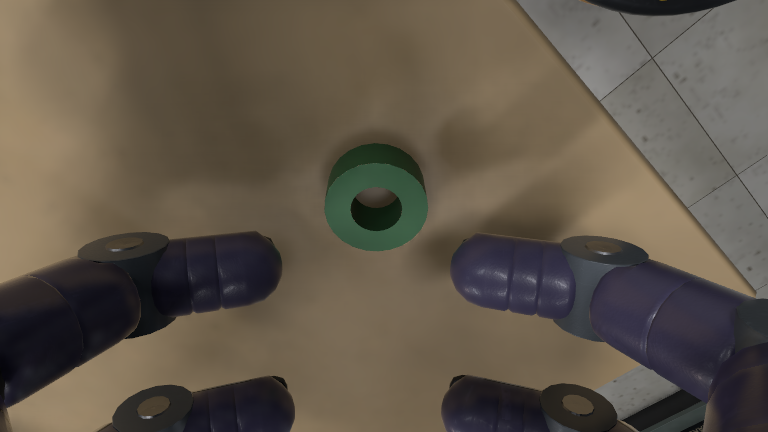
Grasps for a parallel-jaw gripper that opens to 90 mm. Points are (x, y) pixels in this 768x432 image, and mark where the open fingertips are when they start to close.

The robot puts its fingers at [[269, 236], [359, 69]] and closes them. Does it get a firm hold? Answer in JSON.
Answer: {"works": false, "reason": "slips"}

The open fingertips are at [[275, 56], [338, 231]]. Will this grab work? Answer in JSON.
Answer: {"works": false, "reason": "slips"}

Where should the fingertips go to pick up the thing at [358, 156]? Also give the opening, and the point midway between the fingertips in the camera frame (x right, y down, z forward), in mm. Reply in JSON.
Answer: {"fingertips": [[292, 191], [460, 190]], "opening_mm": 55, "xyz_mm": [-2, -8, 155]}

